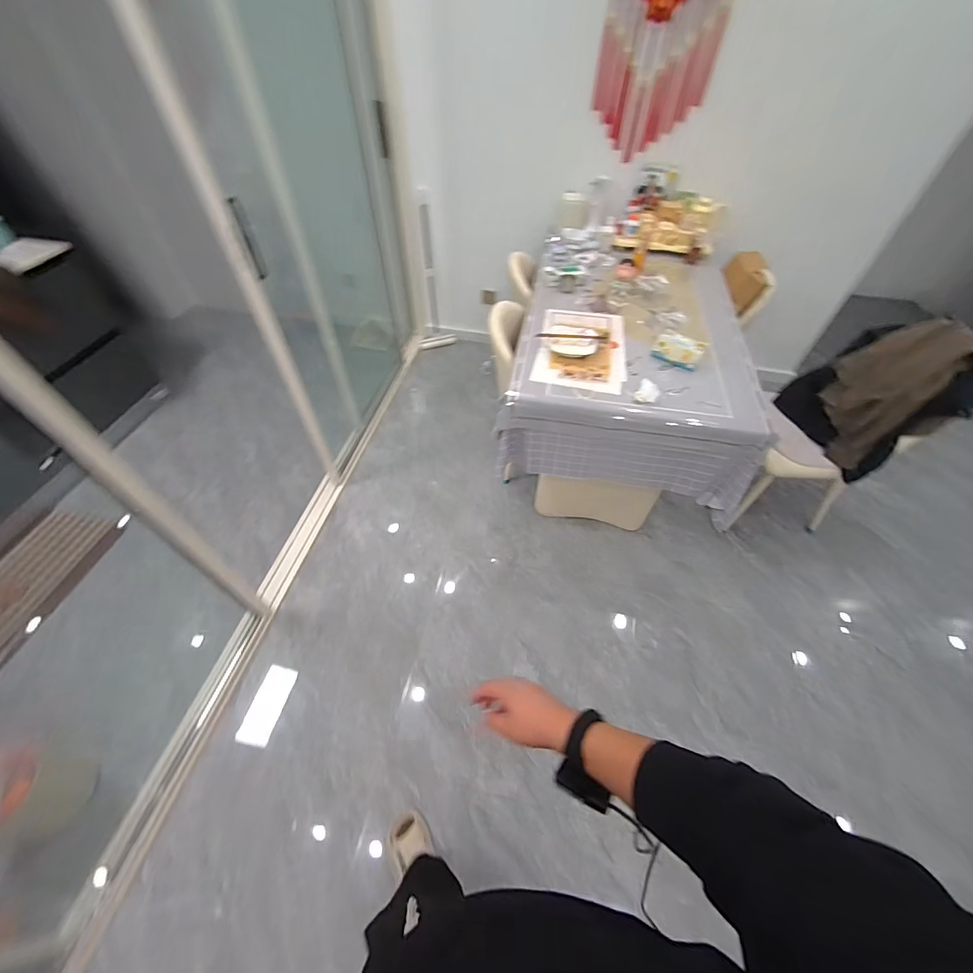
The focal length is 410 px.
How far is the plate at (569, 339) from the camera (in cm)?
151.9
